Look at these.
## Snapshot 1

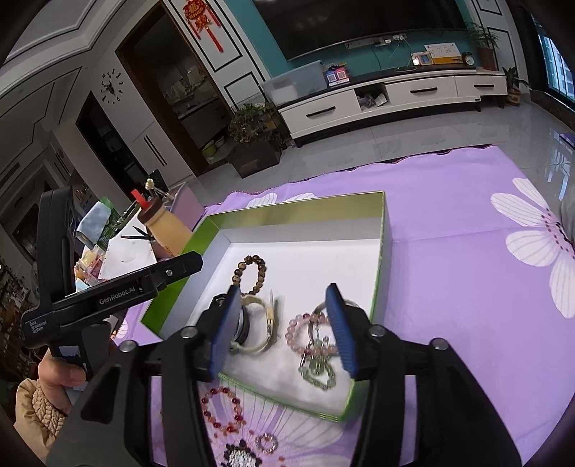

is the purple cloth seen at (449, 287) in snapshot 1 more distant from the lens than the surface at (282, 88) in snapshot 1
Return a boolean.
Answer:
False
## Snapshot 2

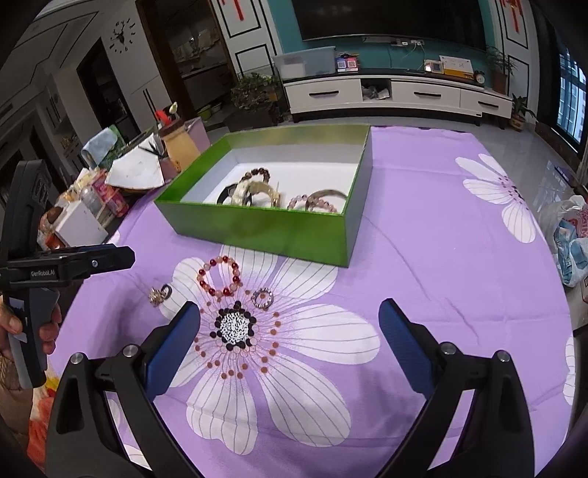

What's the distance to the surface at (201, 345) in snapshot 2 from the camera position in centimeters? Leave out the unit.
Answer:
20
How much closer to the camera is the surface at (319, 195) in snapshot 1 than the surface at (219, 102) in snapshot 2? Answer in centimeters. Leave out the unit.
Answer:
267
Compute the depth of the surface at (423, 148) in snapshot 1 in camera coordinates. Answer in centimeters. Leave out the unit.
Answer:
107
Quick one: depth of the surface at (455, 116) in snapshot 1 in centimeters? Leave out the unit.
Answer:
113
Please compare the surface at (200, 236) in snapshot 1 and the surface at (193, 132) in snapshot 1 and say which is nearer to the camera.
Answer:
surface at (200, 236) in snapshot 1
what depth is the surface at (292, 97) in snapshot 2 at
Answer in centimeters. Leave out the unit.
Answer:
157
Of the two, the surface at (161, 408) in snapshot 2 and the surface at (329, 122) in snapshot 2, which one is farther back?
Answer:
surface at (329, 122) in snapshot 2
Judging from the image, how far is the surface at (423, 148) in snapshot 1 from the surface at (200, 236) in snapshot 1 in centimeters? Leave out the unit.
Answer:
133
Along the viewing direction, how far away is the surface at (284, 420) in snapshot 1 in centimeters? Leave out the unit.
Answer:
16
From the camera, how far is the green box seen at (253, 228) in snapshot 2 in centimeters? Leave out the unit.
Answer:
24
